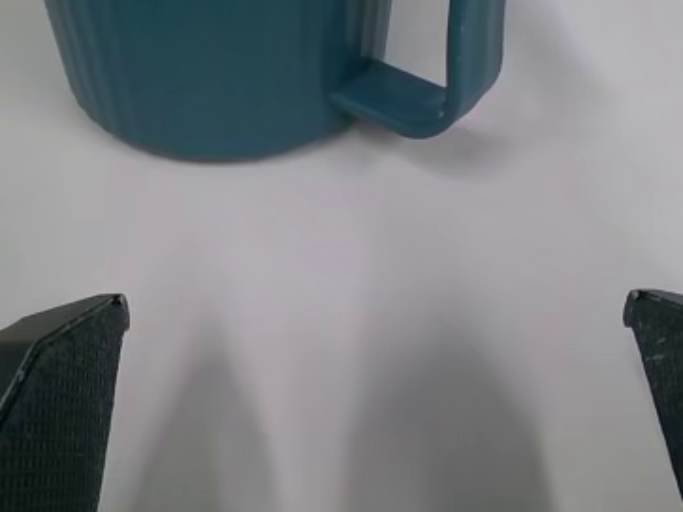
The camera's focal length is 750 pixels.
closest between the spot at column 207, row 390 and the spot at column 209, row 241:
the spot at column 207, row 390
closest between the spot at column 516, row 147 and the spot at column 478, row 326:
the spot at column 478, row 326
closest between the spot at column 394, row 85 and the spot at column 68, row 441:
the spot at column 68, row 441
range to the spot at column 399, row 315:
13.5 centimetres
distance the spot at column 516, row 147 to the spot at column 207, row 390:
8.6 centimetres
